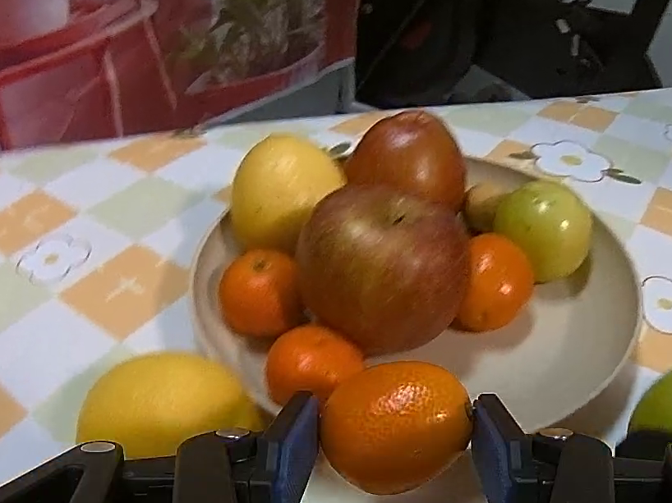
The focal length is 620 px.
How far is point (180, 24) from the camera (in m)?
0.910
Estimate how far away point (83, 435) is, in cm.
17.3
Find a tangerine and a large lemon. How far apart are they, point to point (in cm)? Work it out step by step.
Tangerine: pixel (397, 423), depth ≈ 14.1 cm
Large lemon: pixel (283, 176), depth ≈ 26.8 cm
Offset in the image plane ≈ 9.1 cm
Depth offset = 26.8 - 14.1 = 12.7 cm
Straight-line distance = √(offset in the image plane² + depth offset²) = √(9.1² + 12.7²) = 15.6 cm
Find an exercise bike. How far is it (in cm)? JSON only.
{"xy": [429, 23], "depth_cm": 126.9}
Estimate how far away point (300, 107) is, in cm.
126.7
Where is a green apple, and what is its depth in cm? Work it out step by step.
Location: (543, 216)
Edge pixels: (515, 189), (580, 264)
Apparent span = √((580 - 515)² + (264 - 189)²) = 99 px
Physical span ≈ 4.6 cm
Distance from the camera = focal length × physical span / apparent span = 620 × 4.6 / 99 = 28.8 cm
